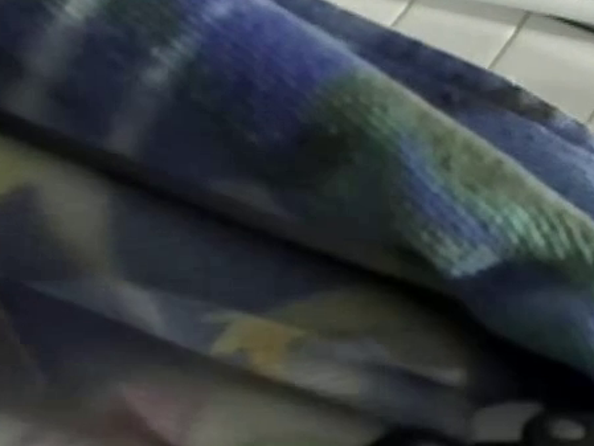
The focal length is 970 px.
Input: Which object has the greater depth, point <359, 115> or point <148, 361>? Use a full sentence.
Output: Of point <359, 115> and point <148, 361>, the more remote from the camera is point <148, 361>.
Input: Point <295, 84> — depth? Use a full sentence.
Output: Along the camera's viewing axis, point <295, 84> is 14.1 cm out.
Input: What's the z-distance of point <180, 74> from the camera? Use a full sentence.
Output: The distance from the camera to point <180, 74> is 14.2 cm.
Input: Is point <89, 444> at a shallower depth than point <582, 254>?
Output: No.
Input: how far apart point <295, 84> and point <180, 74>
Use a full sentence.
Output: The direct distance between point <295, 84> and point <180, 74> works out to 1.6 cm.
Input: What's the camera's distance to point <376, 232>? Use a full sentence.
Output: The camera sees point <376, 232> at a depth of 13.8 cm.
